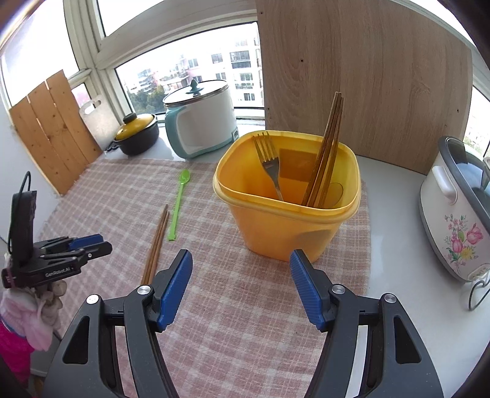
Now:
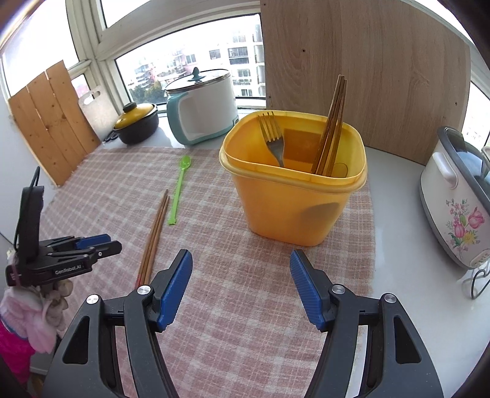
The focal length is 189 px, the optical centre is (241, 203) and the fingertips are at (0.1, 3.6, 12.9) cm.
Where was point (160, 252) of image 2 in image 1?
[161, 267]
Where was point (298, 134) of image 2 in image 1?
[293, 154]
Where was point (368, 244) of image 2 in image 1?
[364, 261]
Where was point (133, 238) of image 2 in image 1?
[134, 253]
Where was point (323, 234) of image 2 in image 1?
[317, 254]
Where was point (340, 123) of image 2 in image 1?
[335, 143]
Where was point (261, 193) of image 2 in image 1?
[254, 220]
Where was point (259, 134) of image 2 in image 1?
[255, 155]
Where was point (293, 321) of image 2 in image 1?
[285, 336]
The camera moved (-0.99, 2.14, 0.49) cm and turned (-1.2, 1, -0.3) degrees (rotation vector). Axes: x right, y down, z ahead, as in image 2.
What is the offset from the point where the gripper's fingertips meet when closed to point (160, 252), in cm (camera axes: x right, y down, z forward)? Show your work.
In image 1: (161, 267)
Lens distortion: too large to triangulate
Depth ~ 27.0 cm
Right of the camera ~ -12.6 cm
Down from the camera ~ 7.7 cm
From the fingertips = (right, down, depth) - fingertips = (-12.6, 7.7, 27.0) - (0.1, 3.6, 12.9) = (-12.7, 4.1, 14.1) cm
Between the fingers? no
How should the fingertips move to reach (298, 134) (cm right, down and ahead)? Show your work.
In image 1: (293, 154)
Lens distortion: too large to triangulate
Depth ~ 22.6 cm
Right of the camera ~ 7.4 cm
Down from the camera ~ -9.0 cm
From the fingertips = (right, down, depth) - fingertips = (7.4, -9.0, 22.6) - (0.1, 3.6, 12.9) = (7.3, -12.6, 9.7) cm
Between the fingers? no
